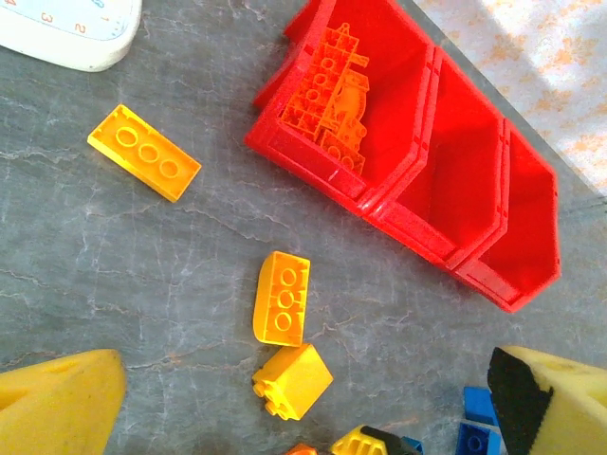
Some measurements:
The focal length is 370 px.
**Question:** How long would a straight line from the yellow brick @ 279,315 to the yellow lego @ 123,136 be in meters? Return JSON.
**Answer:** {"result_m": 0.156}

**Question:** In the real world, how long is the yellow brick @ 279,315 in meters? Return JSON.
**Answer:** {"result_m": 0.065}

**Question:** Measure the width of the yellow brick @ 279,315 from the image. Report lengths in meters. Return JSON.
**Answer:** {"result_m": 0.036}

